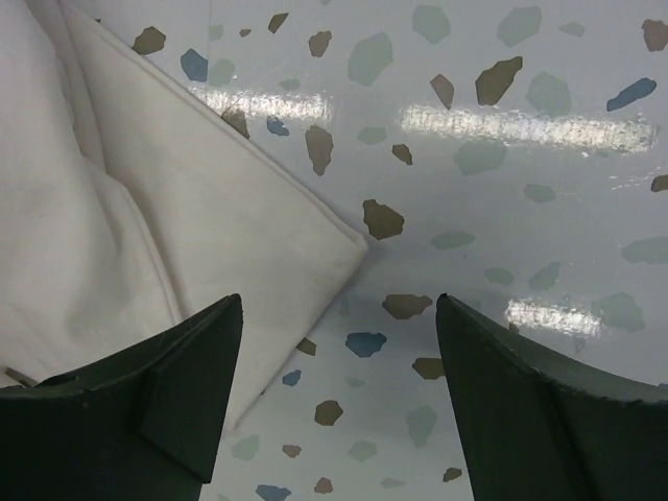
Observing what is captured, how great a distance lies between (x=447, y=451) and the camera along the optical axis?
187mm

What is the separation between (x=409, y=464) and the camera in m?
0.193

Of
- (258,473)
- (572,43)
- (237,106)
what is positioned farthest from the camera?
(258,473)

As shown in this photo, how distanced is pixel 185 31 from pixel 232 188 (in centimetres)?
7.1

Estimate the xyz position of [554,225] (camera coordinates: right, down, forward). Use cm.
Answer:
(8.2, -1.2, 15.8)

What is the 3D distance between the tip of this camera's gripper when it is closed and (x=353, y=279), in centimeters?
3.4

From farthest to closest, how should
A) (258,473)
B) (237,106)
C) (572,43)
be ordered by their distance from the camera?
1. (258,473)
2. (237,106)
3. (572,43)

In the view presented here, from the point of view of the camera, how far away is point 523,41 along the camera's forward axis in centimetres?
14.9

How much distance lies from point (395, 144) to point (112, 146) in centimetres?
13.8

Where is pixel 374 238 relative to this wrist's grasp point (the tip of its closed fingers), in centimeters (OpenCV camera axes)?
(1.5, -2.6, 2.7)

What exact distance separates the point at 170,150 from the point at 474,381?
0.164 metres

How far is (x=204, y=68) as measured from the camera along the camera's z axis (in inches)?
7.09

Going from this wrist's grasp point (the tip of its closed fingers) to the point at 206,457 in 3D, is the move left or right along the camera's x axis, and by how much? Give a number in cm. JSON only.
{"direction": "left", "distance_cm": 3.5}

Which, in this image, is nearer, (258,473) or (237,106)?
(237,106)

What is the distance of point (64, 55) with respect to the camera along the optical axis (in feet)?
0.637

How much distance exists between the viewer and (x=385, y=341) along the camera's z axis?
18.4cm

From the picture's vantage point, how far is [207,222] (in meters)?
0.193

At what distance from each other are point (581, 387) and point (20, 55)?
21.2 cm

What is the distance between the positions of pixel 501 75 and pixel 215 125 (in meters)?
0.121

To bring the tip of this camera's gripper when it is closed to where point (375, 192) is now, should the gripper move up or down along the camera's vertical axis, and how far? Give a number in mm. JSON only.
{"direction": "up", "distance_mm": 45}

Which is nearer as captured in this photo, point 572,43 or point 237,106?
point 572,43

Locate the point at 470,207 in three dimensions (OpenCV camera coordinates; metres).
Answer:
(0.051, -0.020, 0.164)

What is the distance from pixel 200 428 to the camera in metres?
0.106

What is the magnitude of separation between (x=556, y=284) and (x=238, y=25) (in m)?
0.170

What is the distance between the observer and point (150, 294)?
0.670 feet

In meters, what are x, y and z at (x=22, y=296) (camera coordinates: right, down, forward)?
(-0.146, 0.018, 0.186)

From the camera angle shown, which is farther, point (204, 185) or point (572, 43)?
point (204, 185)
